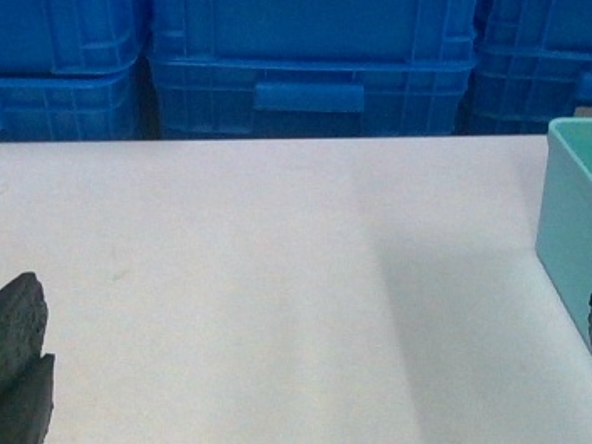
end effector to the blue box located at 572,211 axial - 25.3 centimetres
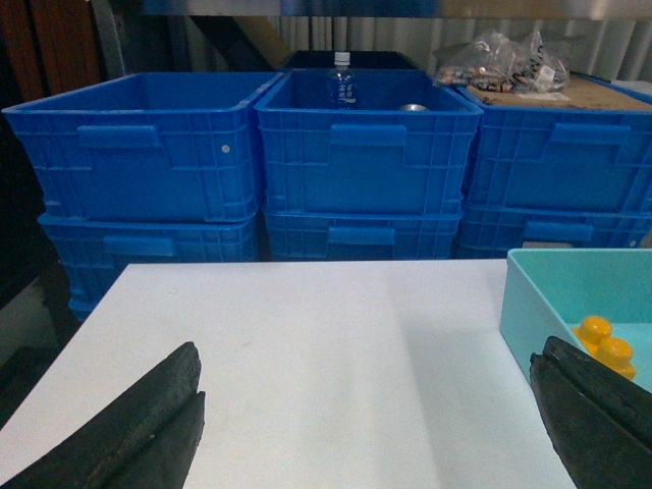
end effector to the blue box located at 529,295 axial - 24.0 centimetres
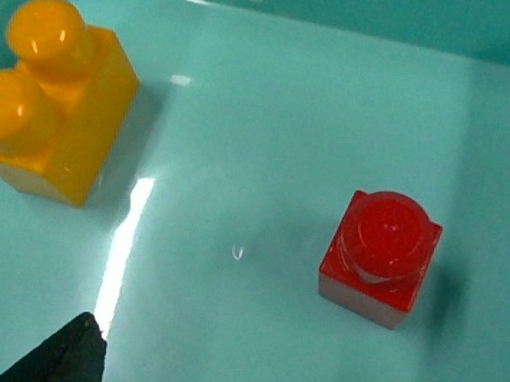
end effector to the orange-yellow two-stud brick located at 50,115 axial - 10.5 centimetres
